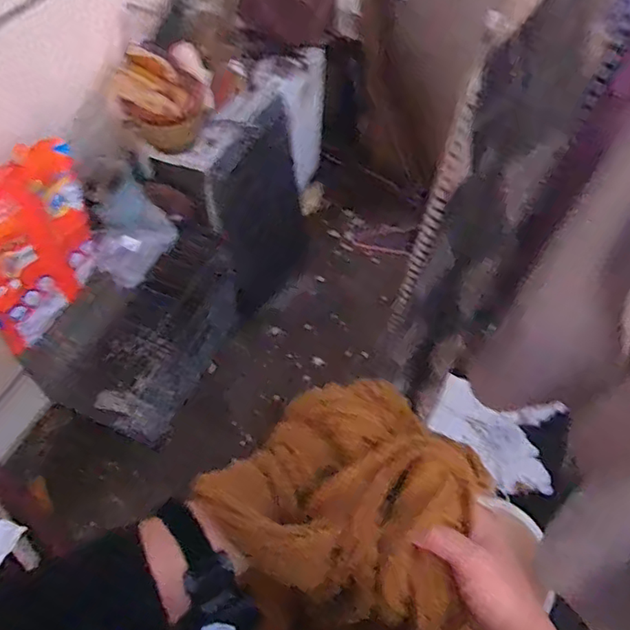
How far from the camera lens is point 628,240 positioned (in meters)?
0.532

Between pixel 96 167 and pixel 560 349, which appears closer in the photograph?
pixel 560 349

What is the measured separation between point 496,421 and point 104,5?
56.09 inches

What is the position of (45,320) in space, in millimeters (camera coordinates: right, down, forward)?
(-600, 14, 1224)

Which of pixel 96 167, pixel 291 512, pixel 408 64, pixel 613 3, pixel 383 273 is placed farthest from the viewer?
pixel 408 64

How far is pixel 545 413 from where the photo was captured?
153.6 centimetres

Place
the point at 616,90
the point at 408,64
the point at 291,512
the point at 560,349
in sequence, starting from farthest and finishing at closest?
the point at 408,64, the point at 560,349, the point at 616,90, the point at 291,512

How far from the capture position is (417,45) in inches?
83.11

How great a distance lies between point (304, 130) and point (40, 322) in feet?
3.526

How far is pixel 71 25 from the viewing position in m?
1.216

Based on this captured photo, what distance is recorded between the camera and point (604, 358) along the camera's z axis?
25.85 inches

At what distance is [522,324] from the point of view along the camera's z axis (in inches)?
28.02

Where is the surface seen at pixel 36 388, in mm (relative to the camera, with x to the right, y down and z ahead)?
(-768, 206, 1507)

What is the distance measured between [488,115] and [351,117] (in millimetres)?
1773

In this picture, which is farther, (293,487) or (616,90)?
(616,90)

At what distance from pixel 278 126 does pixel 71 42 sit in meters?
0.539

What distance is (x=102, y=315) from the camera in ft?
4.971

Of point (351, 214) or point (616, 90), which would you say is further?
point (351, 214)

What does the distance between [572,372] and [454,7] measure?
70.05 inches

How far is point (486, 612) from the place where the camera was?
0.379 meters

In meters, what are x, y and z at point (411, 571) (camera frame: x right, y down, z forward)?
(0.071, 0.188, 0.394)

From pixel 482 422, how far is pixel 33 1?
57.36 inches

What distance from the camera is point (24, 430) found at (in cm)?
151.1
